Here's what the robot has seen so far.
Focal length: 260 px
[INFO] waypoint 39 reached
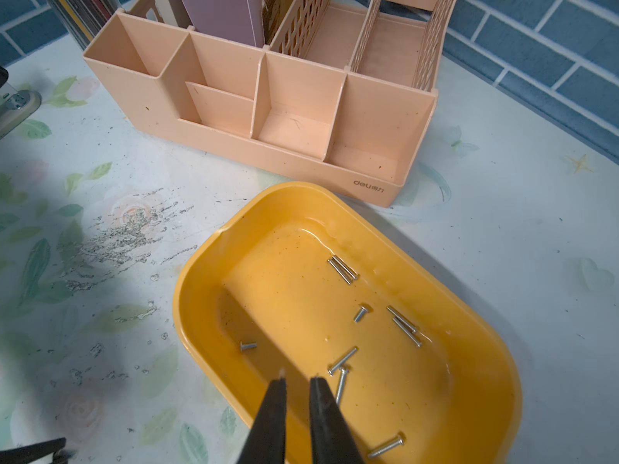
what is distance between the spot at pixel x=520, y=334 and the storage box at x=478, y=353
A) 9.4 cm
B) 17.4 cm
A
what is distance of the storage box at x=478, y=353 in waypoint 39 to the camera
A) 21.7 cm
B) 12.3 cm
A
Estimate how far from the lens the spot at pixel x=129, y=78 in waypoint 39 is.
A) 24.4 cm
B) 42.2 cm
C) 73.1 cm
A
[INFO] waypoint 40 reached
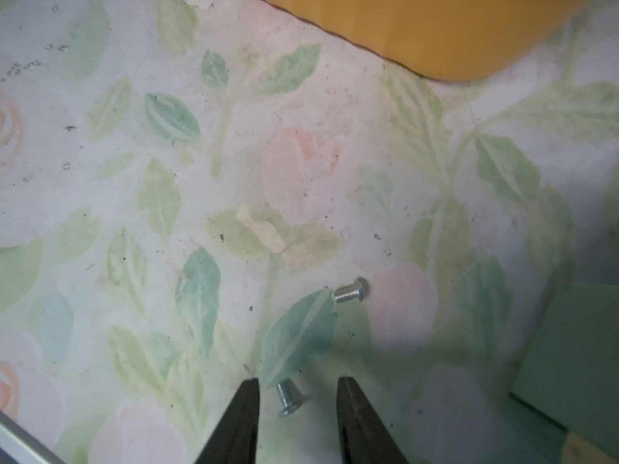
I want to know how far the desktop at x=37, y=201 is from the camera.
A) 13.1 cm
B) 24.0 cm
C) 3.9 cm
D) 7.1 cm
A
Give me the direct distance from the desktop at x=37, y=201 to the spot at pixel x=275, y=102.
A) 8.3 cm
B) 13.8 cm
B
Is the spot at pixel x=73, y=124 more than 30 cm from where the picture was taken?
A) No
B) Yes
A
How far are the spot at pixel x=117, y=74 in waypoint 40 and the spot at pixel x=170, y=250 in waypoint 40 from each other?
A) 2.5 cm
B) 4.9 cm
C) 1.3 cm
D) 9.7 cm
D
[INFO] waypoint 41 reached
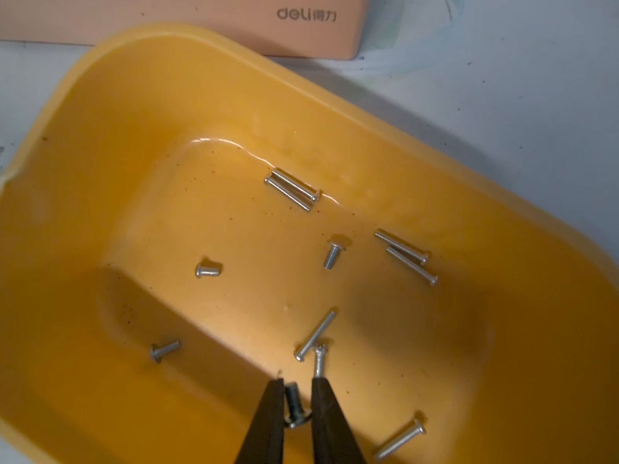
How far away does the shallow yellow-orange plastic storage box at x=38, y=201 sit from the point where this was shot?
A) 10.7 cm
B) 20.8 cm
A
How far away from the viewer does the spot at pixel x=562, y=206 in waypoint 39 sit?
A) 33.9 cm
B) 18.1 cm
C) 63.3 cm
A
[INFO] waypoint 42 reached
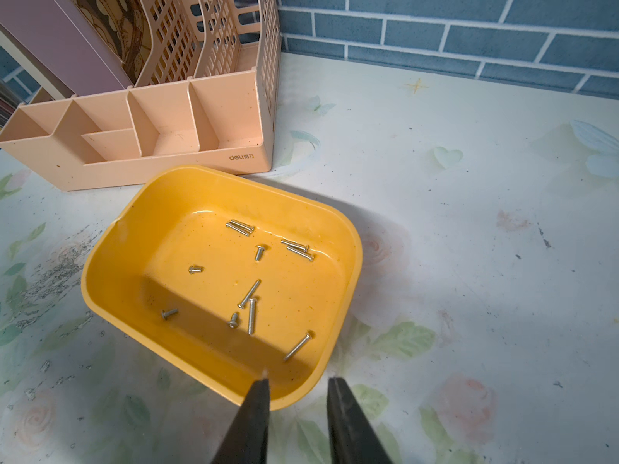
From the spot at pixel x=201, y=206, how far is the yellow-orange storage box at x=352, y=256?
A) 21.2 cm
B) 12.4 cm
A
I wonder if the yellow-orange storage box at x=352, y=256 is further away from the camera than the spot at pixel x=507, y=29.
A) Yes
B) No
B
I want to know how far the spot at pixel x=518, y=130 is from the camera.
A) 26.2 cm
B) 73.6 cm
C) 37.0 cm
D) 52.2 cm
C
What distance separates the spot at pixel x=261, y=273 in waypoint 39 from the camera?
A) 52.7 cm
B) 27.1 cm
B
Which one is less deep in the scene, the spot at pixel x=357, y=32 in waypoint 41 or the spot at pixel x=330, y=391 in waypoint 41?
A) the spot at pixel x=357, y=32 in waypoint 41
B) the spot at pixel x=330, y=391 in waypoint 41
B
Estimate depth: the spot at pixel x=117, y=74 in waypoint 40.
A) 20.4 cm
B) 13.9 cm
B
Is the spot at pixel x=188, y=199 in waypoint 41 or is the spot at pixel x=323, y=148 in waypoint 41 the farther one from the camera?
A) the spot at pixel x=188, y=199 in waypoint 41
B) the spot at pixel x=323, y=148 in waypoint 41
A
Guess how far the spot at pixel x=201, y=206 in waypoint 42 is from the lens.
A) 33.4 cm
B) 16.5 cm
A
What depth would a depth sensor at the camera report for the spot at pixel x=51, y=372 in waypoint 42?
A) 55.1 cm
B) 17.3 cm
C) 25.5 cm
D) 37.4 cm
C
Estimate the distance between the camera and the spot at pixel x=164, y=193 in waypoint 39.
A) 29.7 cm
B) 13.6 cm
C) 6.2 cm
A
